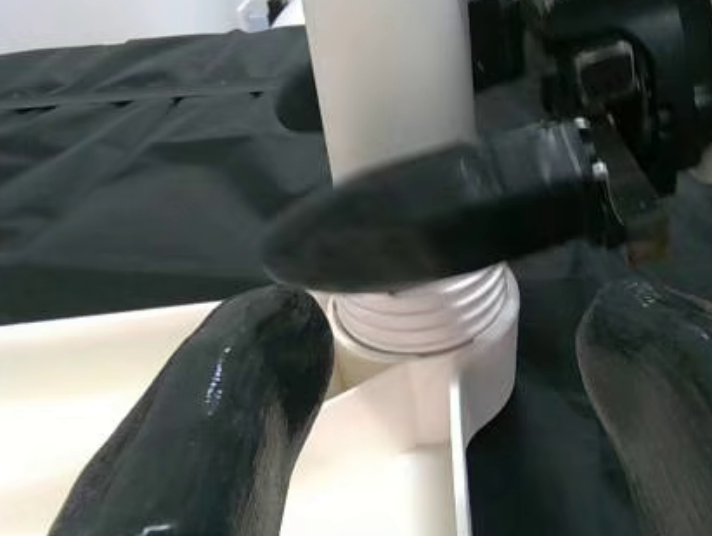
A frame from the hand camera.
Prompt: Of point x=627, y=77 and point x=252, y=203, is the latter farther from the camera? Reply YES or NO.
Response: YES

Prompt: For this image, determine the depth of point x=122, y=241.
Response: 30 cm

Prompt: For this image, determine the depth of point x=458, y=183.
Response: 14 cm

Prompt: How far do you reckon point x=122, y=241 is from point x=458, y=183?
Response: 20 cm

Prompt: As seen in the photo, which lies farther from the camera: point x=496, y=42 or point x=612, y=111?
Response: Point x=496, y=42

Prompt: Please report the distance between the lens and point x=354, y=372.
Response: 19 cm

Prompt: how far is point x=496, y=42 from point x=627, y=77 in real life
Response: 5 cm

